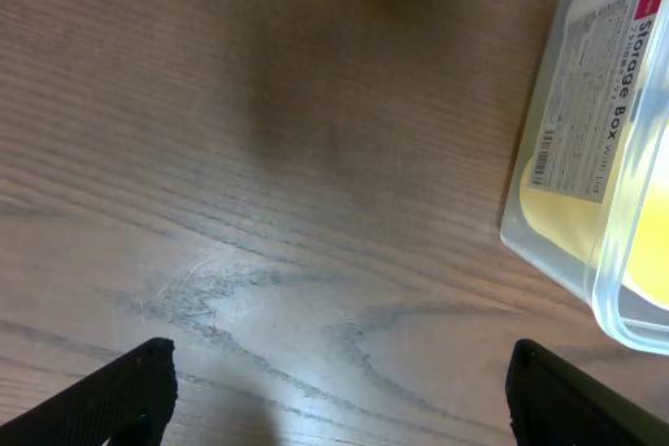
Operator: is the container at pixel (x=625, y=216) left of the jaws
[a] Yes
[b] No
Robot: [b] No
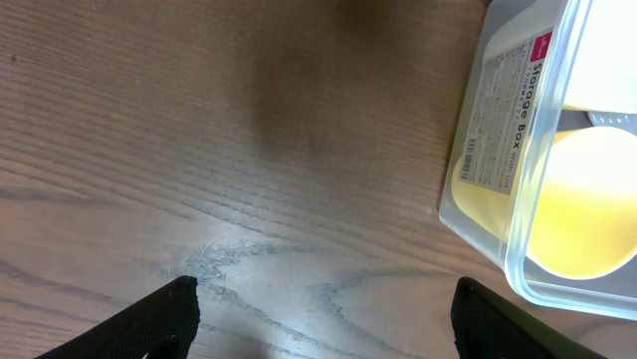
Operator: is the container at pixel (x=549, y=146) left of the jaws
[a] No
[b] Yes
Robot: [a] No
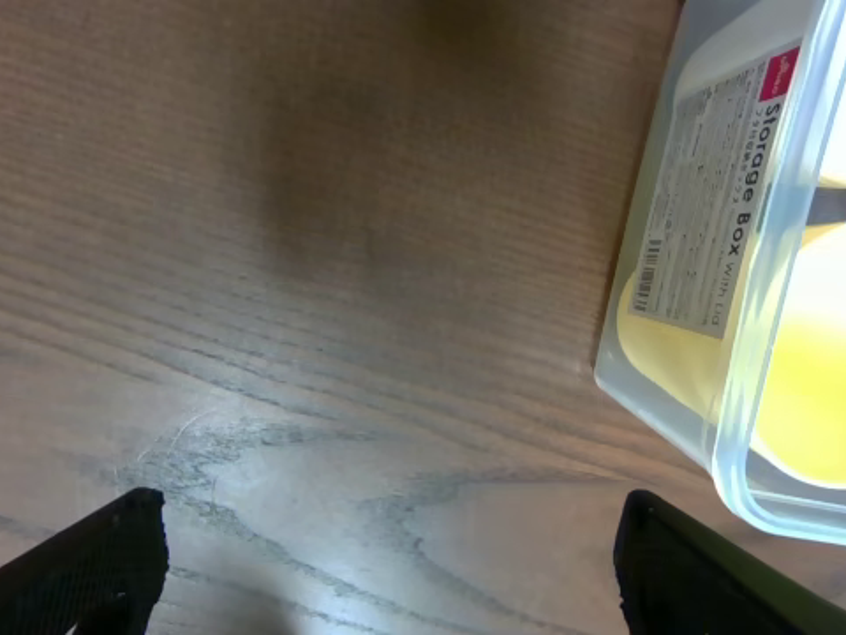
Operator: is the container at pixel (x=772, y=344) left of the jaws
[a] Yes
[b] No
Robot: [b] No
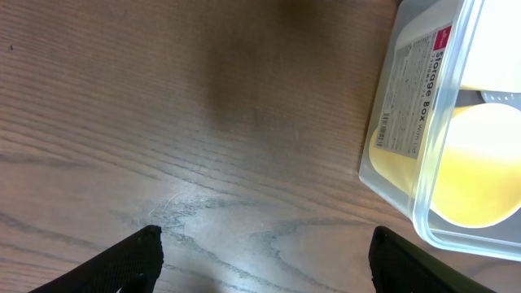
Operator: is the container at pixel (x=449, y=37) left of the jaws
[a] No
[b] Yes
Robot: [a] No
